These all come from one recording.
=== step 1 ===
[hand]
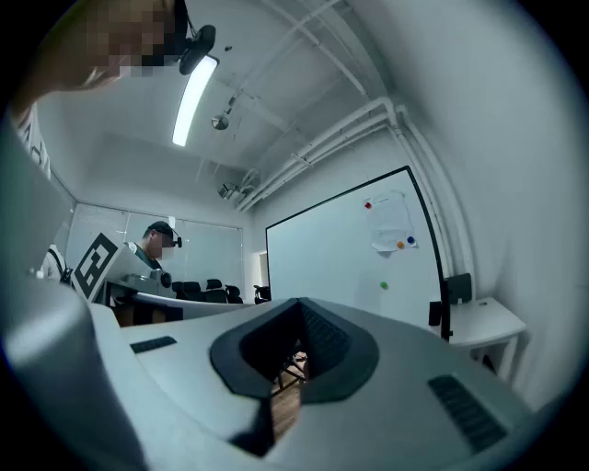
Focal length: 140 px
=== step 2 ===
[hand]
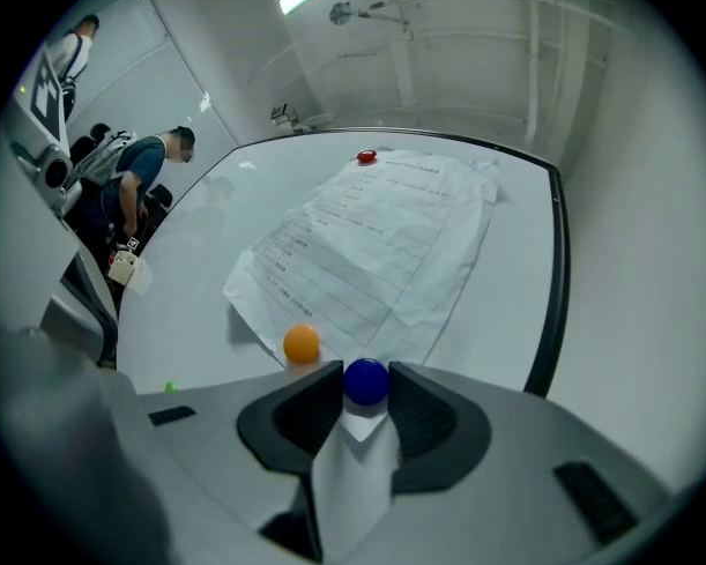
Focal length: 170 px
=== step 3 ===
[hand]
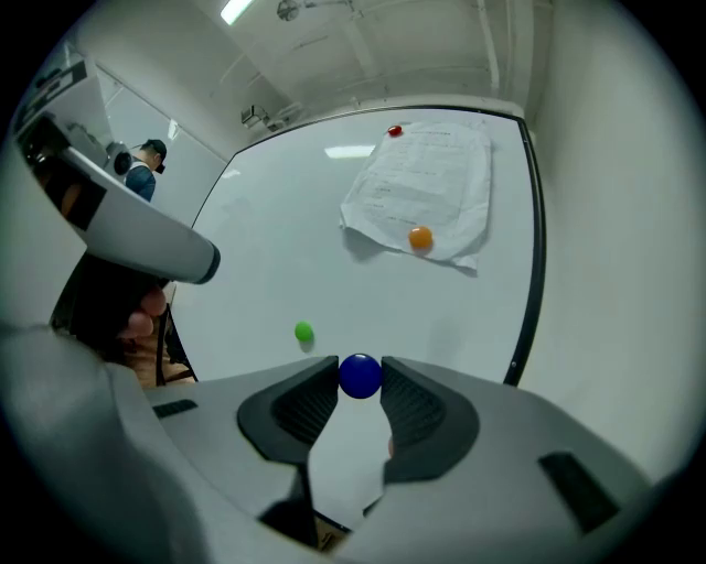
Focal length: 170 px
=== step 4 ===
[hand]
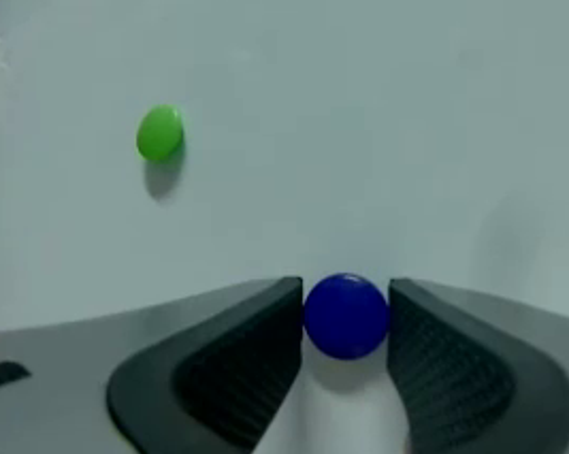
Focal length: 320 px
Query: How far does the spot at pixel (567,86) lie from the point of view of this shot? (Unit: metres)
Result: 0.08
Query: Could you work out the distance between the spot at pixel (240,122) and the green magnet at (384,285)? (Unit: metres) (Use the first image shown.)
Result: 3.05
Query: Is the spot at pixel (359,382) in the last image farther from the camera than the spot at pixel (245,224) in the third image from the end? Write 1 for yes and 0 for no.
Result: 0
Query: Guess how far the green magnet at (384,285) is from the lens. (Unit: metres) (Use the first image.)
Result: 0.58
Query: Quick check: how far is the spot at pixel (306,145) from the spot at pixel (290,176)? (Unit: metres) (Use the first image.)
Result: 0.65
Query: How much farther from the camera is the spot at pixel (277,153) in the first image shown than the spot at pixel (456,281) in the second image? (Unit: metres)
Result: 2.60
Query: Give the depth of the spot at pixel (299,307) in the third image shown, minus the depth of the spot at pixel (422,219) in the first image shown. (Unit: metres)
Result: -0.25
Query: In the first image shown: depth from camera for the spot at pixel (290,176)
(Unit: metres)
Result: 2.32
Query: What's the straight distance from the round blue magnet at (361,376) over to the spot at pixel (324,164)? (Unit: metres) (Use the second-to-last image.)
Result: 0.40
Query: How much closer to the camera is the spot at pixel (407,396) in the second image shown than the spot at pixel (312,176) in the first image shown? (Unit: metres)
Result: 2.16
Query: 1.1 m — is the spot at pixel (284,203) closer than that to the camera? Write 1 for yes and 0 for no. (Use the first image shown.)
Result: 0
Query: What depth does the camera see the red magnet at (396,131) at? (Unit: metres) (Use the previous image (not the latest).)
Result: 0.27
